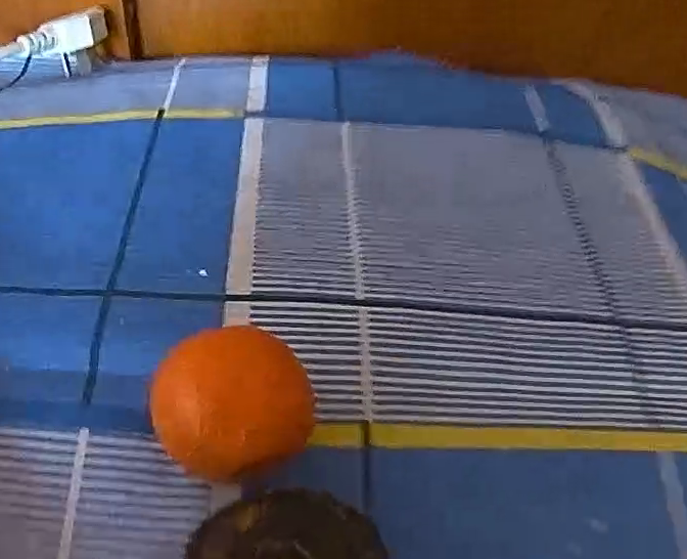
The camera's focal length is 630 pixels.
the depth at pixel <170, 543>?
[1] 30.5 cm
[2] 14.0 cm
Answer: [2] 14.0 cm
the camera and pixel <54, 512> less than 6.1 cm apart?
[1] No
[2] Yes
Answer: [1] No
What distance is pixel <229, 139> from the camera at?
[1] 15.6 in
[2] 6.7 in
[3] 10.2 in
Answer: [3] 10.2 in
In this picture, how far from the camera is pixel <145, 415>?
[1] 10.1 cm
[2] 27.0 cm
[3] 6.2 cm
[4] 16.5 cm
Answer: [4] 16.5 cm
